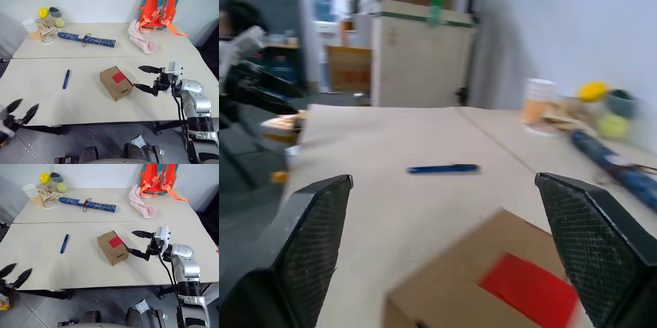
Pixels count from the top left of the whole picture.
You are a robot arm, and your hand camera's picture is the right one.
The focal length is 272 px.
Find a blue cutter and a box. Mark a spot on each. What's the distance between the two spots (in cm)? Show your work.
Blue cutter: at (442, 168), depth: about 43.2 cm
Box: at (458, 287), depth: about 17.8 cm
Gap in the image plane: about 7.2 cm
Depth gap = 43.2 - 17.8 = 25.4 cm
Straight-line distance = sqrt(gap in the image plane^2 + depth gap^2) = sqrt(7.2^2 + 25.4^2) = 26.4 cm
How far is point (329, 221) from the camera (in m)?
0.080
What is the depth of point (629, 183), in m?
0.430
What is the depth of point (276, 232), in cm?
6.2
